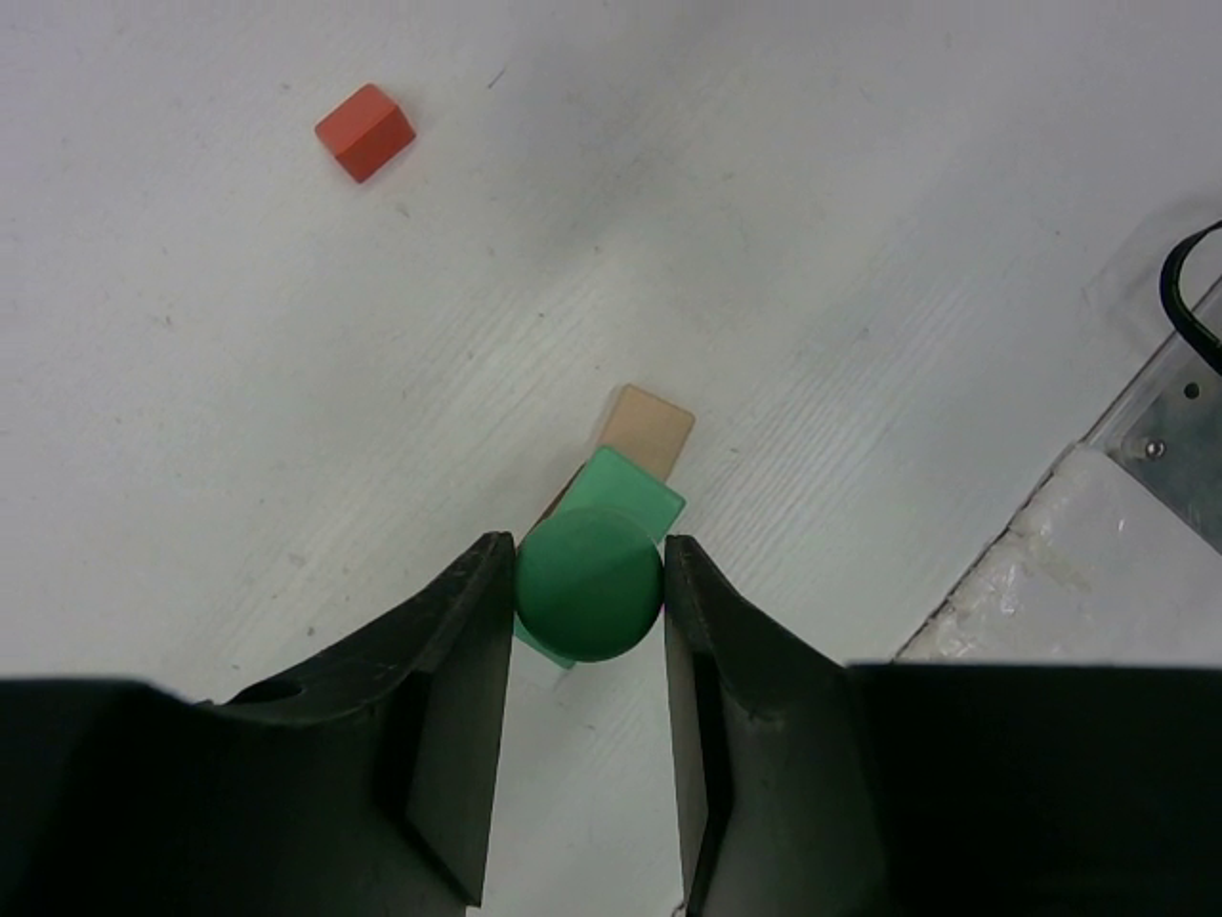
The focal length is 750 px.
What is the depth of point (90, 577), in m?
0.292
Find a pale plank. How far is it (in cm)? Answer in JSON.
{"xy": [648, 426], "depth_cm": 29.4}
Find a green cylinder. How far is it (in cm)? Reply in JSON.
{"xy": [589, 593], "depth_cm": 13.7}
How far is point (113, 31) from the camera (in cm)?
28.7
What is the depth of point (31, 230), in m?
0.287
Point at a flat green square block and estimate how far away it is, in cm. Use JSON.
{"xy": [625, 493], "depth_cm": 21.1}
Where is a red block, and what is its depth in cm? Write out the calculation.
Pixel: (365, 134)
Edges: (335, 157), (398, 105)
Size in the image = √((398 − 335)² + (157 − 105)²) = 82 px
Physical size ≈ 3.0 cm
Distance from the camera = focal length × physical size ÷ size in the image = 750 × 3.0 ÷ 82 = 27.4 cm
